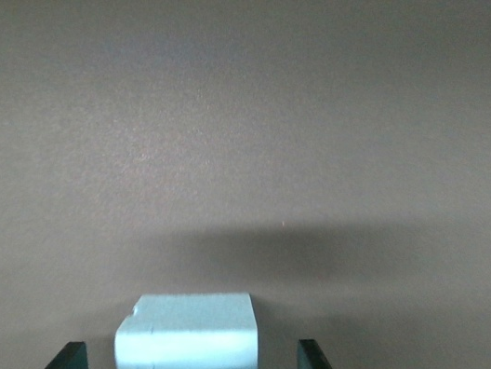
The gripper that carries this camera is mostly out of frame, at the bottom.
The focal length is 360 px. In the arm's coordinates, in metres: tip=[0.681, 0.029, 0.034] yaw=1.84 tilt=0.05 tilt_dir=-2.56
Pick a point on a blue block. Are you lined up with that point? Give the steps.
Blue block: pixel (188, 368)
Spot straight below the gripper: (194, 364)
Gap right in the image ≈ 0.000 m
Gap up in the image ≈ 0.010 m
Image right, in the arm's axes = (cos(yaw), sin(yaw)) = (cos(1.84), sin(1.84)) = (-0.266, 0.964)
Image up, in the arm's axes = (-sin(yaw), cos(yaw)) = (-0.964, -0.266)
Move = gap right × image right + gap up × image up = 0.000 × (-0.266, 0.964) + 0.010 × (-0.964, -0.266) = (-0.010, -0.003) m
New position = tip + move = (0.681, 0.029) + (-0.010, -0.003) = (0.671, 0.026) m
Length of the move = √((-0.010)² + (-0.003)²) = 0.010 m
Lined up (within 0.02 m)? 0.010 < 0.02, so yes
